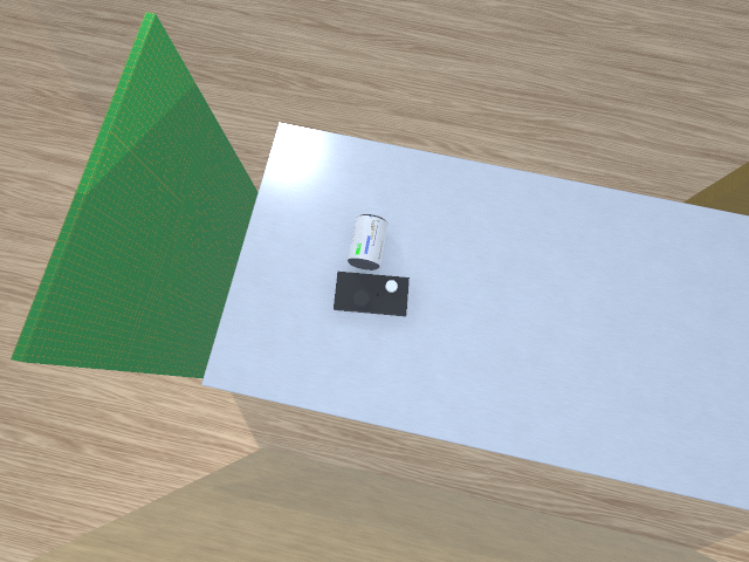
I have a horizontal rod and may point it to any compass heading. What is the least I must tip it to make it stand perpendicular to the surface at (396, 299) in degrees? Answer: Approx. 89°
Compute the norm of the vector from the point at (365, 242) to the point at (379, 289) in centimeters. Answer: Approx. 11.0 centimeters
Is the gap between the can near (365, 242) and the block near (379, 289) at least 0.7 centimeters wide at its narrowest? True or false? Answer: True
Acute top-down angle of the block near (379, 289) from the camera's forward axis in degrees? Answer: Approx. 85°
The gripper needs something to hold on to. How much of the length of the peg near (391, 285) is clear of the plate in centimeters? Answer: Approx. 1.3 centimeters
